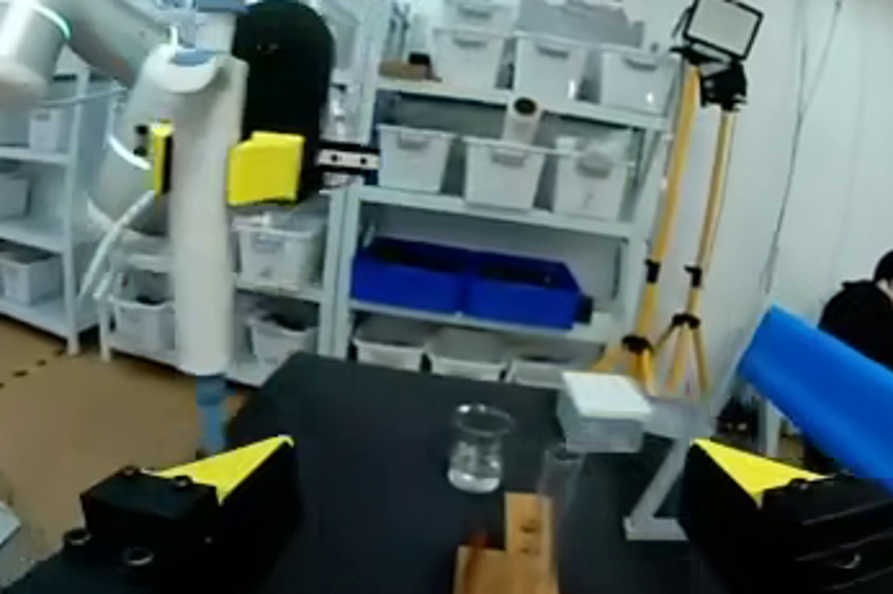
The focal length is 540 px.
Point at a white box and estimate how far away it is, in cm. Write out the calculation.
Location: (503, 171)
Edge pixels: (467, 169), (538, 180)
Size in pixels = sqrt((538 - 467)**2 + (180 - 169)**2) = 72 px
Real size ~ 25.2 cm
Distance = focal length * real size / size in pixels = 540 * 25.2 / 72 = 189.0 cm
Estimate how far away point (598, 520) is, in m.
0.53
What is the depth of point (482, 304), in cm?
196.5
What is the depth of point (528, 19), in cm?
233.6
